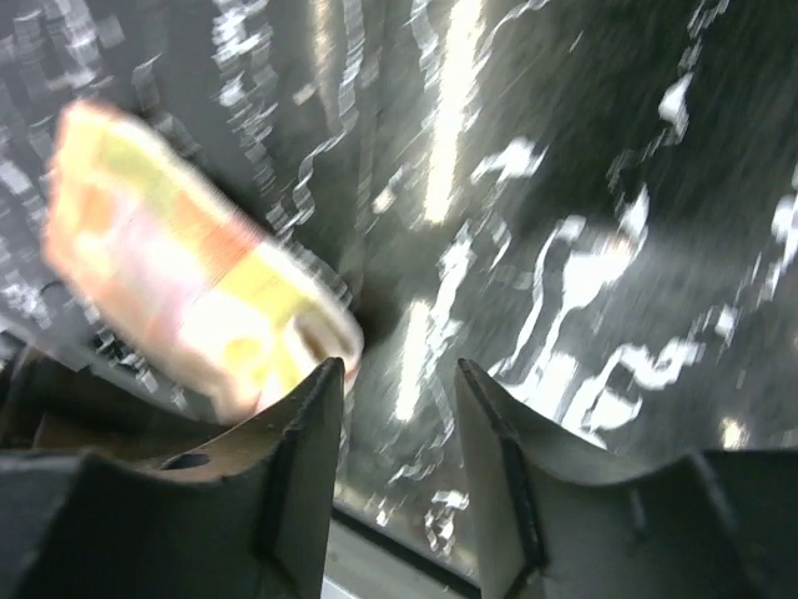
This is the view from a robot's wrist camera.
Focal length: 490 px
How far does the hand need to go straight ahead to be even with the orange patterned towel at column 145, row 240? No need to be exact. approx. 4 inches
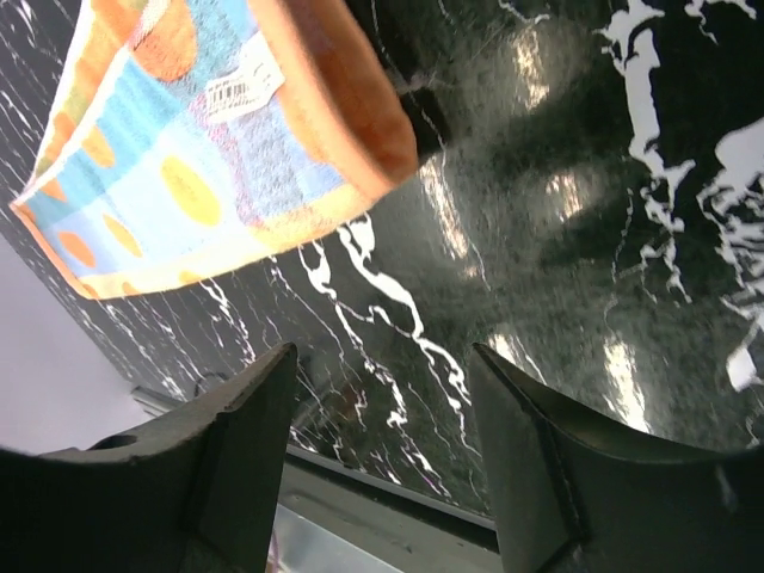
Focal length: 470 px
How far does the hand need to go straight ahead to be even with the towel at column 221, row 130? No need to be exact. approx. 4 inches
